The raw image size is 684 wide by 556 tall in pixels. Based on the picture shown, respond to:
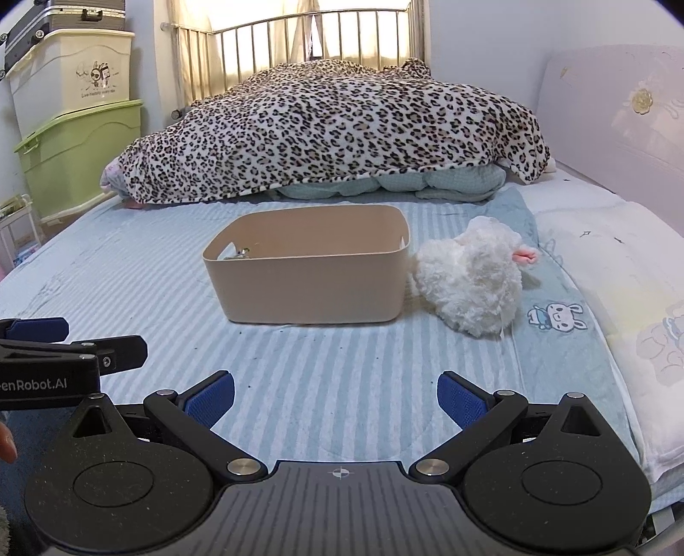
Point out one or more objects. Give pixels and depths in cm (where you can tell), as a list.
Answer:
- beige plastic bin (308,278): 40.0 cm
- white pillow (611,265): 41.4 cm
- headboard (620,111)
- white plush toy (470,278): 39.0 cm

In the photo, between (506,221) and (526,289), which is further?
(506,221)

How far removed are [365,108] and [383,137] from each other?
3.78 inches

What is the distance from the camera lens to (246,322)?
18.18 inches

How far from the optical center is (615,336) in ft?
1.152

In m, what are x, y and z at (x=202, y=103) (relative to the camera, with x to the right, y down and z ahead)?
(-0.701, -0.990, 1.273)

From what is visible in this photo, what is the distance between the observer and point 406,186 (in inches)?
35.20

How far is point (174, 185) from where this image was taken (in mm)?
919

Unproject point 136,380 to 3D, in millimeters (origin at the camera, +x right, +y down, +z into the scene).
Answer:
(-284, 111, 366)

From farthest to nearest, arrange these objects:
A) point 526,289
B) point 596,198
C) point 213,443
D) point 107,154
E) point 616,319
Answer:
point 107,154 > point 596,198 > point 526,289 > point 616,319 > point 213,443

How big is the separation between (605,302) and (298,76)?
1.602m

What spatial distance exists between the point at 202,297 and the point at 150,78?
5.268ft

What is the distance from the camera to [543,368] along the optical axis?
13.76 inches

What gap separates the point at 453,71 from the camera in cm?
111.9

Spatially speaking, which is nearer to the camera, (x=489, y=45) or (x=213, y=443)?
(x=213, y=443)

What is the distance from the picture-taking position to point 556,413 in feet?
0.229

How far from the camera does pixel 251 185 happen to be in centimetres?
88.9

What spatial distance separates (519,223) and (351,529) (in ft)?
2.566
